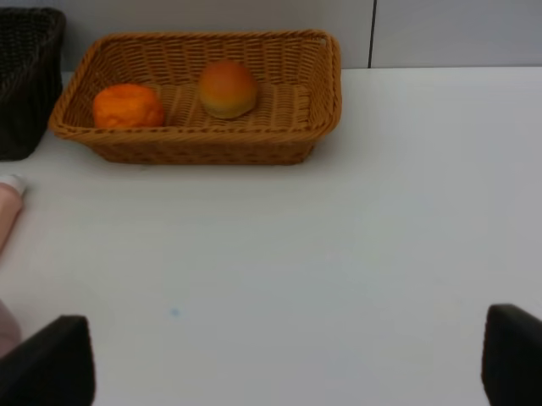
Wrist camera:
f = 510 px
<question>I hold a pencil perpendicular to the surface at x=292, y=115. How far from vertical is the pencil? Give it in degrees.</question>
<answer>1</answer>
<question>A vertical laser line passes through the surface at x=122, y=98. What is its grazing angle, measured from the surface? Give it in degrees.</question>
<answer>86</answer>
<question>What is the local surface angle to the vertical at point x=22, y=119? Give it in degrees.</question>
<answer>14</answer>
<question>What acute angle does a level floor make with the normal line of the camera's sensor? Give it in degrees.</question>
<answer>47</answer>
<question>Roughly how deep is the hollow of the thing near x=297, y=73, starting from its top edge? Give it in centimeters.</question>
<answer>5.9</answer>
